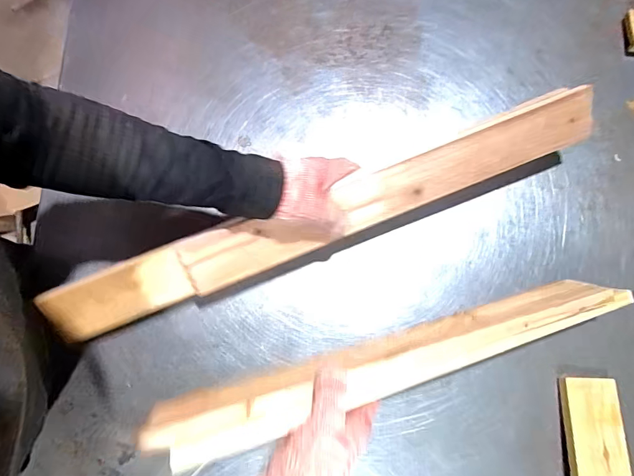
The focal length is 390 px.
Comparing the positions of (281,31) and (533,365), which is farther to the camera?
(281,31)

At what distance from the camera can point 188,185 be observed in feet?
1.158

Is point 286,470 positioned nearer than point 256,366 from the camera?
Yes

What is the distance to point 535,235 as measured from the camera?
490mm

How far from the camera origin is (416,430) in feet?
1.465

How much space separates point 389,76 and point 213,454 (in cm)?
48.8

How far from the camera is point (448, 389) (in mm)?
454

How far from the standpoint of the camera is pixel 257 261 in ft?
1.393

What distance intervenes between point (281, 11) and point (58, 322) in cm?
48.6

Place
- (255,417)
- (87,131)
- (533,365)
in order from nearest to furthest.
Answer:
1. (87,131)
2. (255,417)
3. (533,365)

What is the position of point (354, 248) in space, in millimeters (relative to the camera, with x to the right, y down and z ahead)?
(46, 13, 481)

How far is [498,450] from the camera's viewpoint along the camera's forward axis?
1.438ft

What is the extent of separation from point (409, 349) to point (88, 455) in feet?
1.217

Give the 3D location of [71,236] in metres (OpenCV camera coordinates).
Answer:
(-0.324, -0.002, 0.514)

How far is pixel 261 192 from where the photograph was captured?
0.366 metres

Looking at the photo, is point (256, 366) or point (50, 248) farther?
point (50, 248)

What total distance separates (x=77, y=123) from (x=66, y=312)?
0.685 ft

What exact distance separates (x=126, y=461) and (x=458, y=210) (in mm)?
487

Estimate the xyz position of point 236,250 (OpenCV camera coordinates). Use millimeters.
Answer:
(-86, 13, 415)

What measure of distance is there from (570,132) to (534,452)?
1.192 feet

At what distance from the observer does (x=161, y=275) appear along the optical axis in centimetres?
41.7

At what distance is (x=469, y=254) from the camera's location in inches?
19.21

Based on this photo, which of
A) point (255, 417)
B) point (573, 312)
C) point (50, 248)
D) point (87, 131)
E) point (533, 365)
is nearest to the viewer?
point (87, 131)
